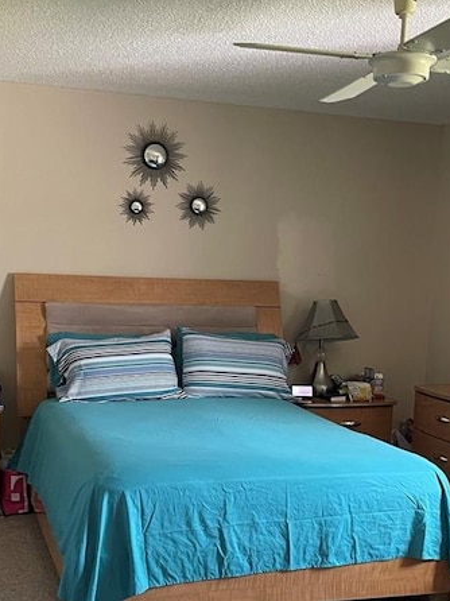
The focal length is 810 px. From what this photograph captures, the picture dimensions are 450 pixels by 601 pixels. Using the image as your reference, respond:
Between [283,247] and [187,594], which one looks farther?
[283,247]

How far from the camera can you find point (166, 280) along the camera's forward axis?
4928mm

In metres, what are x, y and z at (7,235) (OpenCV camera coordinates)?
(-1.25, -0.37, 4.70)

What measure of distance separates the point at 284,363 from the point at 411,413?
48.2 inches

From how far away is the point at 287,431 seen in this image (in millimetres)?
3626

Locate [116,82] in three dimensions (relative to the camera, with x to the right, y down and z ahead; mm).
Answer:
(-597, -1182, 4611)

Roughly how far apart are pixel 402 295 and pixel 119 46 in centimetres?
258

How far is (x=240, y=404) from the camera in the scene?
4.29 metres

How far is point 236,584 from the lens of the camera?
2.89 meters

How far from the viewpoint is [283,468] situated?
3.01 meters

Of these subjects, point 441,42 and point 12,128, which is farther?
point 12,128

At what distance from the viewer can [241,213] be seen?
513 centimetres

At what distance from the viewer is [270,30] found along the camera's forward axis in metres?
3.62

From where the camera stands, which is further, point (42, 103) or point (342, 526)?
point (42, 103)

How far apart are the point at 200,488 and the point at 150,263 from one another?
7.65 feet

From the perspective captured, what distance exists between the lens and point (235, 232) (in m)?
5.12

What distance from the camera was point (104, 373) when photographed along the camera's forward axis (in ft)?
14.2

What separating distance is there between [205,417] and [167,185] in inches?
65.7

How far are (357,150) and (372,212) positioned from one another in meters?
0.40

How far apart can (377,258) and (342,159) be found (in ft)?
2.21

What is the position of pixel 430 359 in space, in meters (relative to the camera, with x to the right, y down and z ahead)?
(1.39, 0.40, 5.50)
